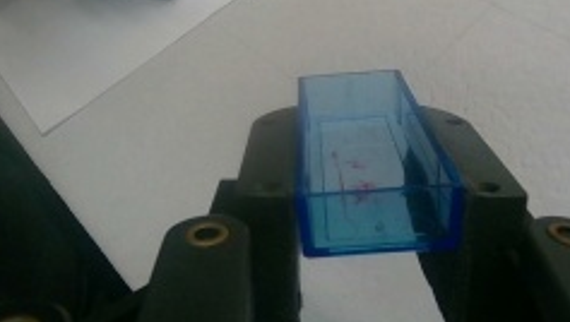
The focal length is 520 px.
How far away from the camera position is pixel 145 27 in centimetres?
27.6

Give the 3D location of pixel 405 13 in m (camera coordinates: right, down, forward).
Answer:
(0.058, -0.071, 0.245)

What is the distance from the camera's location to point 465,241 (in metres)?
0.075

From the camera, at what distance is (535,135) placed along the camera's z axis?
19.9 centimetres

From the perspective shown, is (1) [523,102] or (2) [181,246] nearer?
(2) [181,246]

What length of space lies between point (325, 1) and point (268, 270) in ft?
0.678

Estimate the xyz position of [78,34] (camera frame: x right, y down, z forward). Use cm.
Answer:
(-11.2, -6.9, 28.4)

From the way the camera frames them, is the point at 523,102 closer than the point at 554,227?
No

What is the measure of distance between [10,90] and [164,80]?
3.33 inches

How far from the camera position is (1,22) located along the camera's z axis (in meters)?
0.304

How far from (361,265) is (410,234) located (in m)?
0.114

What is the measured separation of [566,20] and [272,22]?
13.7 centimetres

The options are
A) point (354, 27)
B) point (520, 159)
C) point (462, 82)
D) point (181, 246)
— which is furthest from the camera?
point (354, 27)

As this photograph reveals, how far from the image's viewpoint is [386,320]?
17.6 centimetres

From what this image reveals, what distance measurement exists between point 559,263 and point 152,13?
10.18 inches

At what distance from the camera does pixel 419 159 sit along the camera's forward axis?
9.1cm

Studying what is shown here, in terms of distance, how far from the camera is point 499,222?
74 millimetres

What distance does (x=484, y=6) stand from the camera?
0.238 meters

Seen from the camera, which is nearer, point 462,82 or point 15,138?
point 462,82

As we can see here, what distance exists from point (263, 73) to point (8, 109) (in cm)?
13.0

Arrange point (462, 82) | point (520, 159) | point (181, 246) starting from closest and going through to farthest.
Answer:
point (181, 246)
point (520, 159)
point (462, 82)

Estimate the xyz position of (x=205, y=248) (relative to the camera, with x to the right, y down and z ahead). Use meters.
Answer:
(-0.010, 0.011, 0.069)

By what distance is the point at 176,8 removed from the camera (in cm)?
27.9
